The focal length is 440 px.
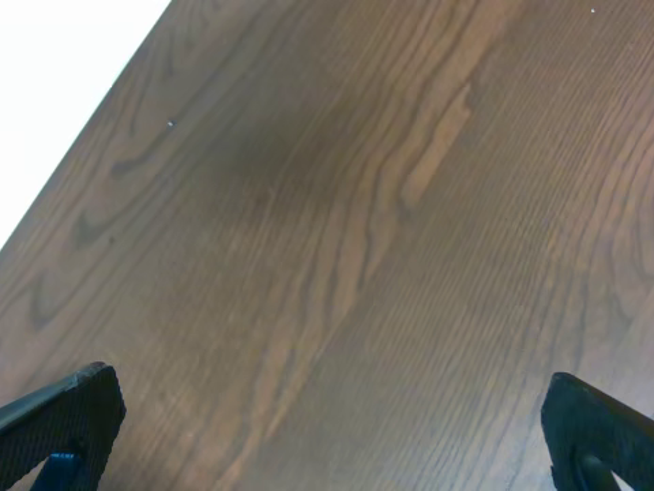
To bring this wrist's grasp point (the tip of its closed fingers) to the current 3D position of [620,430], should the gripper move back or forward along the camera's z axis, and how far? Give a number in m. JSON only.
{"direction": "back", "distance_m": 0.024}

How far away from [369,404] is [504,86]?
28.7cm

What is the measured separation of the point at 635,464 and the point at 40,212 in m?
0.543

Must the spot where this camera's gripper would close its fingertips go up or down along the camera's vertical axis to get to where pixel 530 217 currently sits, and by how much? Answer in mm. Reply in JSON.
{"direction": "up", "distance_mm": 56}

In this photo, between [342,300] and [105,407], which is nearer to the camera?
[105,407]

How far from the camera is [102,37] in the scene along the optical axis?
448mm

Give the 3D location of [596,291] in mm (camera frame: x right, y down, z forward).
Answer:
(199, 34, 325)

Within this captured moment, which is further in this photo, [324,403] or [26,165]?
[26,165]

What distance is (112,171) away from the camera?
46.0cm

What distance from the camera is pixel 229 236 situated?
409mm

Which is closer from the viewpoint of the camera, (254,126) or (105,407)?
(105,407)

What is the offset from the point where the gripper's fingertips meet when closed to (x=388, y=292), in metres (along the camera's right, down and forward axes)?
(0.051, 0.004, 0.268)

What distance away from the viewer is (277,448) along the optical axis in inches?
14.08

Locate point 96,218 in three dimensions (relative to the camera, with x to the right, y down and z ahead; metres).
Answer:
(-0.237, -0.027, 0.451)

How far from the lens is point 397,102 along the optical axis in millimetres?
396

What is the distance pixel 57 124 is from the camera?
1.484 feet

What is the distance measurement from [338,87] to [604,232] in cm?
25.5

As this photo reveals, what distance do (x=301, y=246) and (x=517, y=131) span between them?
205 mm

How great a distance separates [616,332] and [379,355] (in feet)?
0.566

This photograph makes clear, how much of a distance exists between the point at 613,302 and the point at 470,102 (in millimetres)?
194

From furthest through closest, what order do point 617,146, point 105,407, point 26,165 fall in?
point 26,165 → point 617,146 → point 105,407

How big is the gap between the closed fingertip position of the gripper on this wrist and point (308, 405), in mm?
281

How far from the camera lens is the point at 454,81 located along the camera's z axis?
38.8cm

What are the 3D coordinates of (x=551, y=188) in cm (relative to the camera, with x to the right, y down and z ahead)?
(17.7, -4.5, 34.8)

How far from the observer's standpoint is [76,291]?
1.438 feet

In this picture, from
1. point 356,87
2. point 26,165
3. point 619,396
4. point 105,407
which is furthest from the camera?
point 26,165

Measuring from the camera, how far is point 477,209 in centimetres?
35.9
